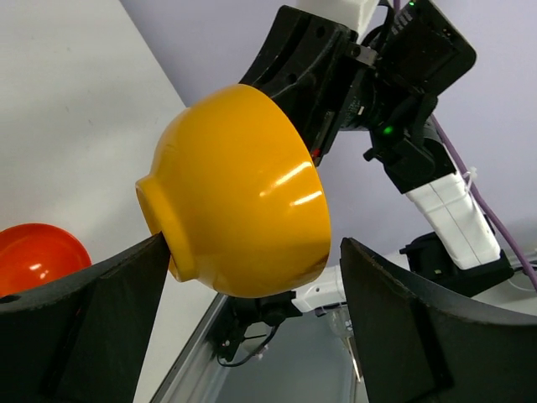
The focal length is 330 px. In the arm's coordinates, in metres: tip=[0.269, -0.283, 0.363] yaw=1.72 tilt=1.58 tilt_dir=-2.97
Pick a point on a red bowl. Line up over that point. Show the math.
Red bowl: pixel (39, 253)
Going straight down, the gripper lands at: (254, 242)
Gap right in the image ≈ 0.003 m
Gap up in the image ≈ 0.110 m (as if seen from straight overhead; perspective puts the point's pixel below the landing spot)
Image right, in the arm's axes = (cos(yaw), sin(yaw)) = (cos(1.72), sin(1.72)) = (-0.149, 0.989)
Image up, in the arm's axes = (-sin(yaw), cos(yaw)) = (-0.989, -0.149)
Move = gap right × image right + gap up × image up = 0.003 × (-0.149, 0.989) + 0.110 × (-0.989, -0.149) = (-0.109, -0.013) m
Target = tip + move = (0.269, -0.283) + (-0.109, -0.013) = (0.160, -0.296) m
Length of the move = √((-0.109)² + (-0.013)²) = 0.110 m
Lined up before moving (within 0.02 m)? 0.110 ≥ 0.02, so no
